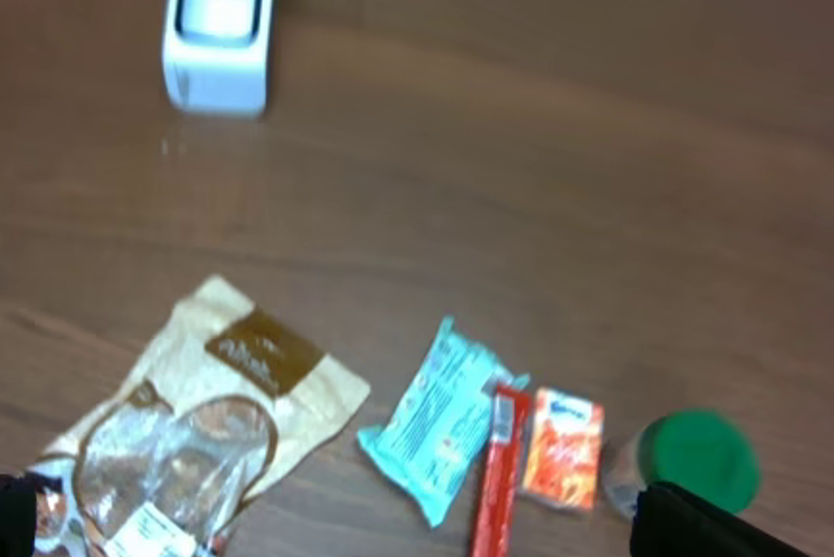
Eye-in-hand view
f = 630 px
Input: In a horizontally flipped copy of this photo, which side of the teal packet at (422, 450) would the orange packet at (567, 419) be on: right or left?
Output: left
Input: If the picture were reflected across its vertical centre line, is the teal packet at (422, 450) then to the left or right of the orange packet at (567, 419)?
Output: right
